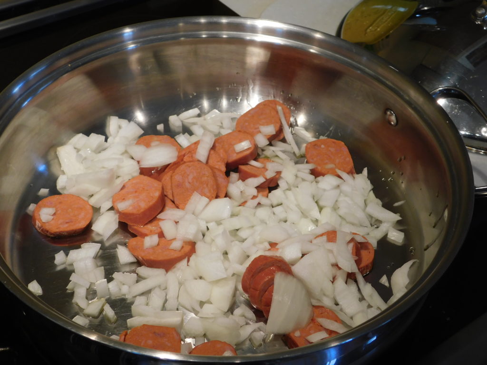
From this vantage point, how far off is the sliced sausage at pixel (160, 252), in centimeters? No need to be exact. 40 centimeters or so.
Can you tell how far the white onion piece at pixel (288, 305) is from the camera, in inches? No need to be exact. I'd estimate 14 inches.
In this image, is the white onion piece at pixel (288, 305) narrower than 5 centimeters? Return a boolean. true
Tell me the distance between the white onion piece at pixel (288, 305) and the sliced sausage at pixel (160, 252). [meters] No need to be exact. roughly 0.09 meters
